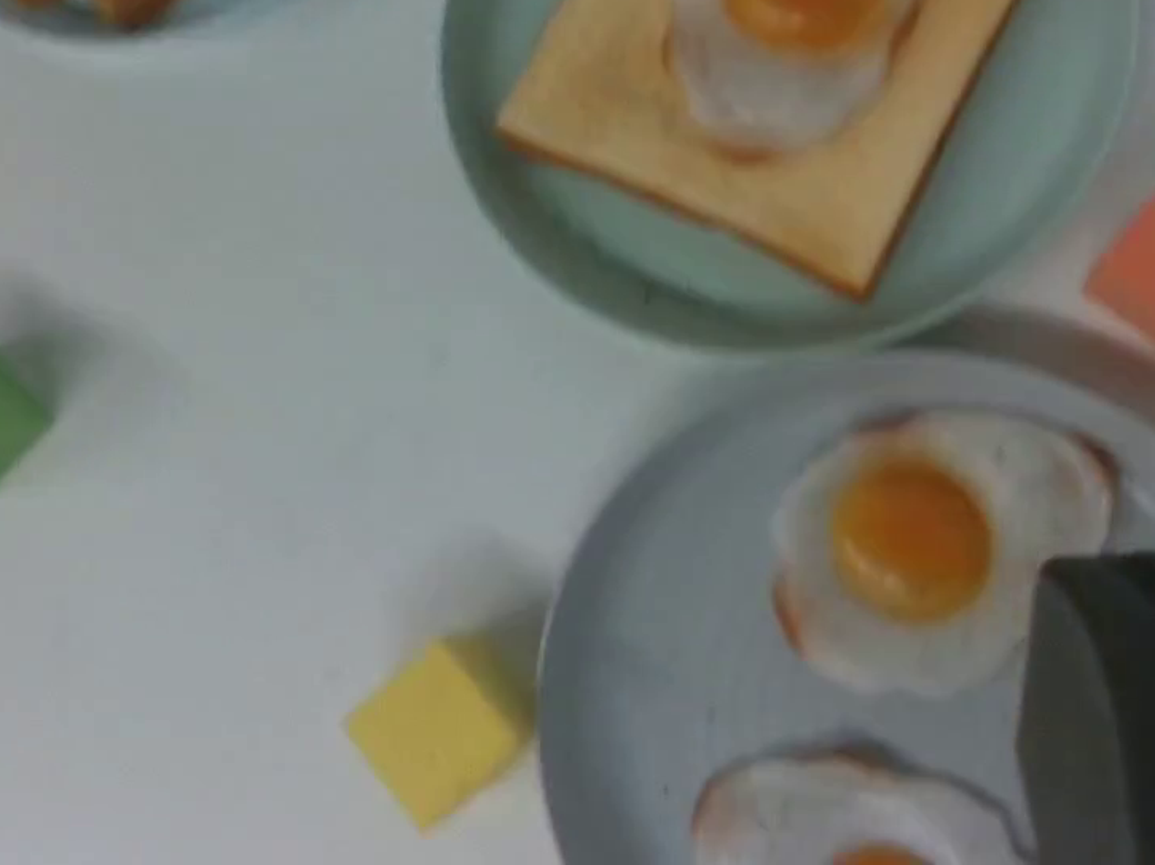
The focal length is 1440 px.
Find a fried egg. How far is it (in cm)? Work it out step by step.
Pixel: (955, 496)
Endpoints: (778, 553), (1088, 553)
Size in pixels = 1088 - 778 = 310 px
Real size: about 7.8 cm
Distance = focal length * real size / size in pixels = 1440 * 7.8 / 310 = 36.2 cm
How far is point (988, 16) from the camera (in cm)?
36.5
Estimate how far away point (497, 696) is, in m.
0.38
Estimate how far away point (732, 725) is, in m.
0.39
